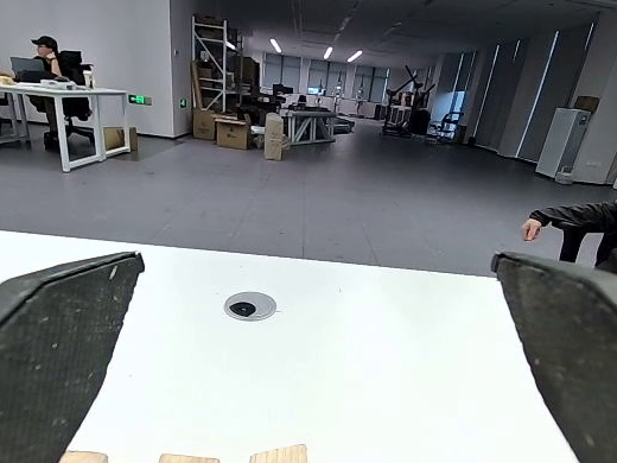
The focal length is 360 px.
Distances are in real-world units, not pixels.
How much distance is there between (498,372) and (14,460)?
0.38m

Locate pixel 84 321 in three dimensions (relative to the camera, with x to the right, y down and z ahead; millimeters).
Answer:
(-49, 20, 81)

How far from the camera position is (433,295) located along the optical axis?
464mm

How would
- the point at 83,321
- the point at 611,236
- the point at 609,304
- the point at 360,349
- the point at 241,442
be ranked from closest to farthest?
the point at 609,304 → the point at 83,321 → the point at 241,442 → the point at 360,349 → the point at 611,236

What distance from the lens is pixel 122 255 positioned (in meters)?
0.09

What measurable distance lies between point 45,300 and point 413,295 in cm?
43.8

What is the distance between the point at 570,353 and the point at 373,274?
43.6 cm

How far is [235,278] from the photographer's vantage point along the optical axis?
1.505ft

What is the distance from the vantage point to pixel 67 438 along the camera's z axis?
0.08m

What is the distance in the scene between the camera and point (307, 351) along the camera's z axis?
34.5cm

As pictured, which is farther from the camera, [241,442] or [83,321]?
[241,442]

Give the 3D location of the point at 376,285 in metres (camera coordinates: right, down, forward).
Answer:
(0.091, 0.072, 0.474)

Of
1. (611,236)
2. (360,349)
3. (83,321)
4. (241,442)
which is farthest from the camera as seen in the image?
(611,236)

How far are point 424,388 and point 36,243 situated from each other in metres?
0.51

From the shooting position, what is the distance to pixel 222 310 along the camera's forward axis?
0.39m

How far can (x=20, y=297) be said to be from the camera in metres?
0.07

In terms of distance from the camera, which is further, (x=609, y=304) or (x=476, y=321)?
(x=476, y=321)

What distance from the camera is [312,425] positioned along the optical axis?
0.27 metres

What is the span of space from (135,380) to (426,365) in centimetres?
25.8

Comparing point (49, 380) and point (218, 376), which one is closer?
point (49, 380)

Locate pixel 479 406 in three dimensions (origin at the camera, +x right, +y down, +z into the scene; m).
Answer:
(0.147, 0.150, 0.300)

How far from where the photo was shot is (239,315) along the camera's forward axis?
38.7 cm

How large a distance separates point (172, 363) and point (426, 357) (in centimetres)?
23.8
